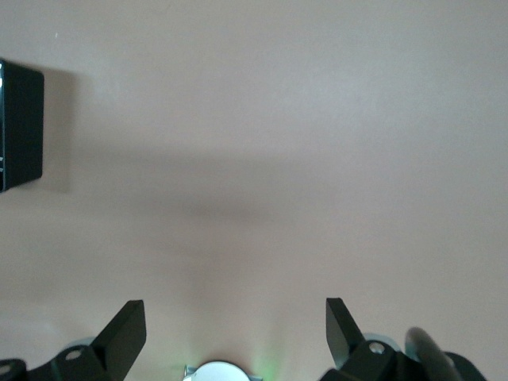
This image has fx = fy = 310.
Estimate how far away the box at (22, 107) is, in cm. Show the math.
Actual size ≈ 21.7 cm
Edges: (22, 66), (22, 184)
Size in the image = 184 - 66 = 118 px
Depth = focal length * actual size / size in the image = 310 * 21.7 / 118 = 57.0 cm
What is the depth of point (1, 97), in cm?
50.7
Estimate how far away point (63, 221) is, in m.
0.678
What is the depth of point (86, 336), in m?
0.743
